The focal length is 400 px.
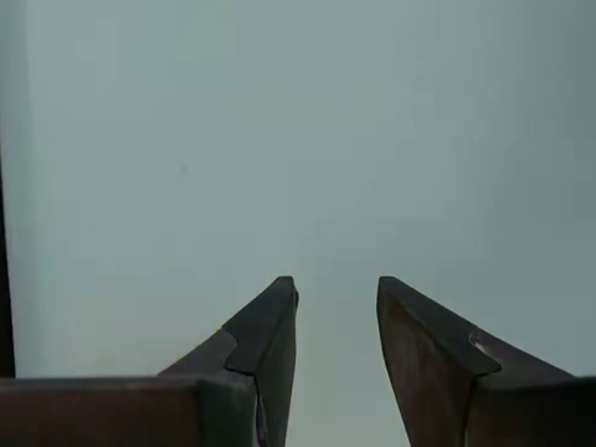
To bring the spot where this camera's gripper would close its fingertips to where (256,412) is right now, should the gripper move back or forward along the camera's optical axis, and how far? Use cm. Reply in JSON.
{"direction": "back", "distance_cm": 5.1}

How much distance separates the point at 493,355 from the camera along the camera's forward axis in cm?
6.4

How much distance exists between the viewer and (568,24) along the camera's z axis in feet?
0.523

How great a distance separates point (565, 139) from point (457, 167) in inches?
1.64

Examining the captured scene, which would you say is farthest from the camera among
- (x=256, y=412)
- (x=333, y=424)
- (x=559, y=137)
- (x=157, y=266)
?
(x=157, y=266)

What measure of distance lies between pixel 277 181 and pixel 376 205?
49mm

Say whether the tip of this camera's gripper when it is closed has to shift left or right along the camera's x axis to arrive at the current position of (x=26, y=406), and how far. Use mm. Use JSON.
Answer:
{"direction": "left", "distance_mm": 35}

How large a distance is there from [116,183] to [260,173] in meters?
0.086

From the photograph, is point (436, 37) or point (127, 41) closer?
point (436, 37)

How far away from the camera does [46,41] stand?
237 mm

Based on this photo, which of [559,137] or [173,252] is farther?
[173,252]

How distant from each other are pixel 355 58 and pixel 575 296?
13.6cm

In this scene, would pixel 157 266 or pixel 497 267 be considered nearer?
pixel 497 267

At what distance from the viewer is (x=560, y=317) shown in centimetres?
15.9

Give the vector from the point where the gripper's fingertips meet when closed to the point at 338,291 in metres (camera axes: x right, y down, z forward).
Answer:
(0.008, 0.011, 0.077)

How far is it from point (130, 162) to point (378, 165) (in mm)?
133

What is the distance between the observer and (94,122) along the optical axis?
0.744 ft

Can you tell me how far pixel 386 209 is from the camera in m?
0.180

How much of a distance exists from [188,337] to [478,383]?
7.00 inches

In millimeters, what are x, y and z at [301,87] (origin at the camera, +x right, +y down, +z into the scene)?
(1, -65, 192)

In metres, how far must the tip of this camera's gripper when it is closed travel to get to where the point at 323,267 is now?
0.079

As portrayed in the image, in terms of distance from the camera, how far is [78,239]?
230 millimetres

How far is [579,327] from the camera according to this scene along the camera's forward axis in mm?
157

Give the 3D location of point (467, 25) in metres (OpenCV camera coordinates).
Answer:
(0.072, -0.084, 0.170)

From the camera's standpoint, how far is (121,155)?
0.222 meters

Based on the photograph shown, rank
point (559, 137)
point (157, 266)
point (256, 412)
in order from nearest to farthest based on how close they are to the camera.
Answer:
point (256, 412) < point (559, 137) < point (157, 266)

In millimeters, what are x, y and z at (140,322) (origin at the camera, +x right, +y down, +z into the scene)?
(-85, 54, 218)
